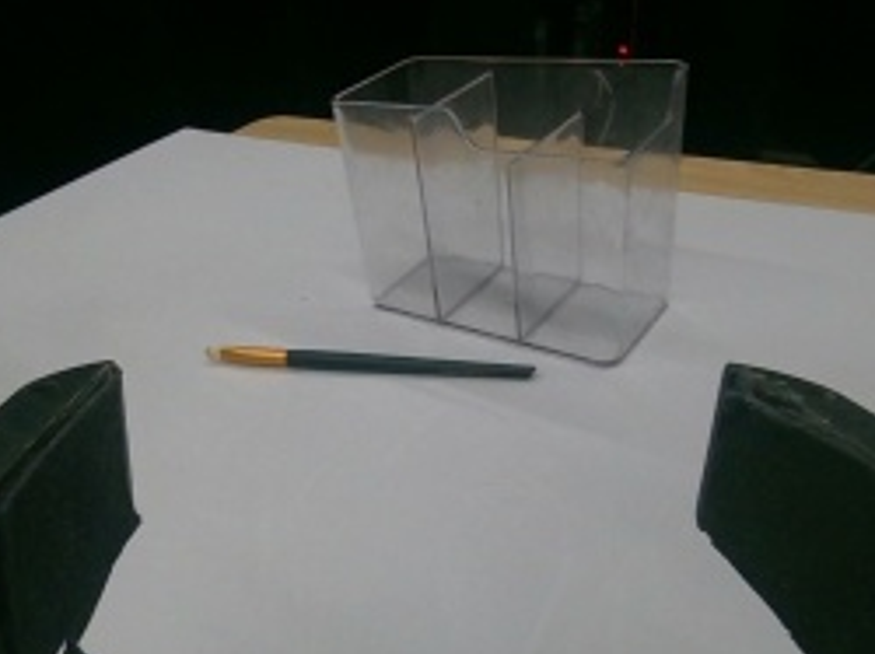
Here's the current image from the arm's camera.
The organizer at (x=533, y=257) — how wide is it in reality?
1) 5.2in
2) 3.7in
1) 5.2in
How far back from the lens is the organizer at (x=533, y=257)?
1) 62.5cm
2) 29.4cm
2) 29.4cm
